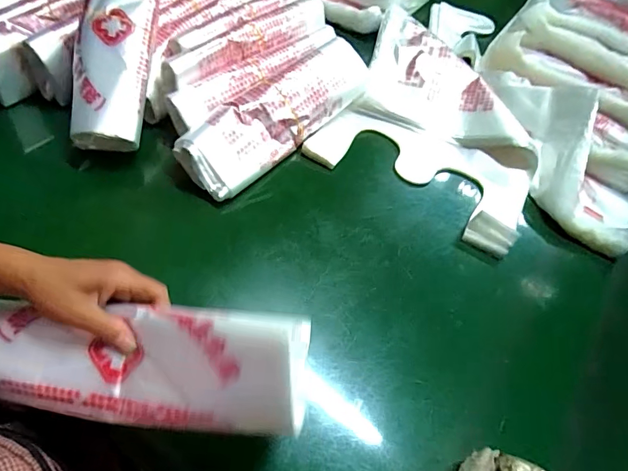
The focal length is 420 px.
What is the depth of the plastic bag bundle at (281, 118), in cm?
58.7
